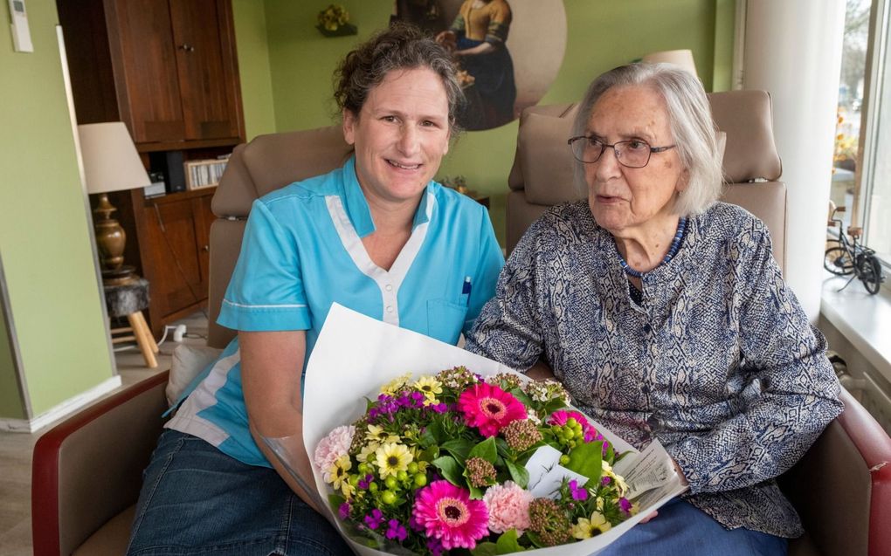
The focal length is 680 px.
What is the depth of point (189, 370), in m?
1.447
